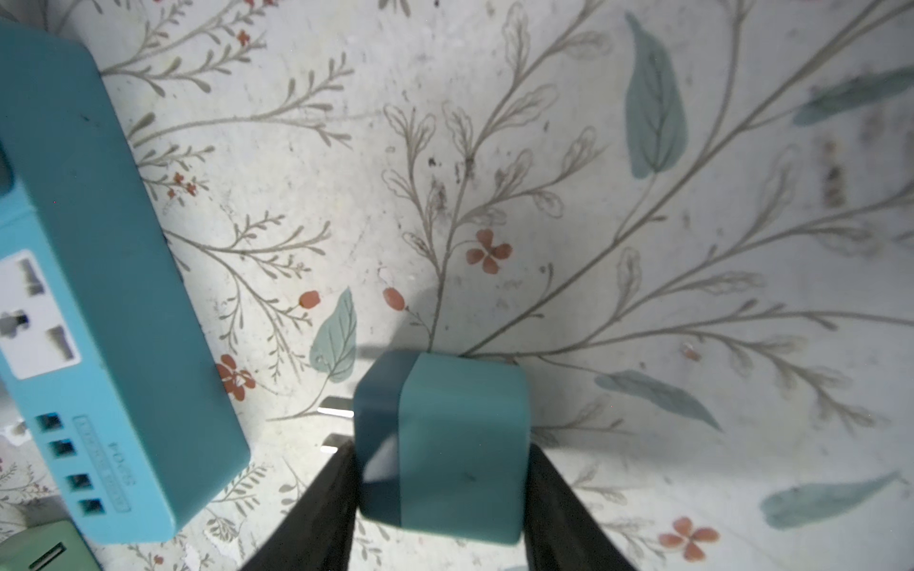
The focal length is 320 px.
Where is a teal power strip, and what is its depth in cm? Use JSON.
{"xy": [109, 375], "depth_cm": 9.5}
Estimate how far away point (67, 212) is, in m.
0.094
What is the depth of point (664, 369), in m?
0.089
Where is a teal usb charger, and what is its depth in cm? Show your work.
Location: (439, 409)
Edges: (354, 432), (528, 457)
Apparent span = sqrt((528 - 354)^2 + (457 - 432)^2) = 176 px
Physical span ≈ 4.4 cm
Distance from the camera = focal length * physical span / apparent span = 320 * 4.4 / 176 = 8.0 cm
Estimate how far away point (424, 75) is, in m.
0.087
